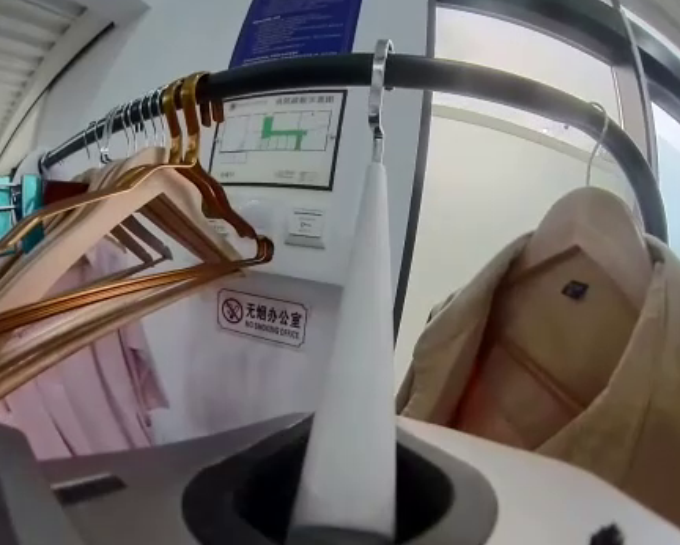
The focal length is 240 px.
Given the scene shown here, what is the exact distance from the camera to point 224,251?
1.029ft

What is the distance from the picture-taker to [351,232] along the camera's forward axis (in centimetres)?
44.6

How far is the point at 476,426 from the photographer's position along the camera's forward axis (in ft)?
0.66

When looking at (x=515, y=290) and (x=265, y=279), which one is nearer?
(x=515, y=290)

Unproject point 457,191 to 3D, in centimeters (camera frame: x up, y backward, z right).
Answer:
(26.3, -70.1, 37.0)

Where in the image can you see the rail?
(513, 81)

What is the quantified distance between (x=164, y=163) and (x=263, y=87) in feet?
0.35

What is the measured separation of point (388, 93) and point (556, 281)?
0.45 m

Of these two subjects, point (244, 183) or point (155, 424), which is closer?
point (244, 183)

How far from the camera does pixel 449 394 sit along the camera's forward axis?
0.22 metres

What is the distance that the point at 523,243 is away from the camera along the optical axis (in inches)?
7.56

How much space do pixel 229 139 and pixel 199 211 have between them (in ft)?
1.11

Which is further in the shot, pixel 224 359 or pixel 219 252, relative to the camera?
pixel 224 359

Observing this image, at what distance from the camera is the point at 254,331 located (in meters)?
0.57

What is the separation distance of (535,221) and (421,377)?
760 mm

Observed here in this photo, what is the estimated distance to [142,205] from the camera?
0.17m

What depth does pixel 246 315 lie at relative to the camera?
568 mm

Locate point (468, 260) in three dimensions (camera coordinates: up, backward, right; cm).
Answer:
(4.3, -70.6, 40.7)
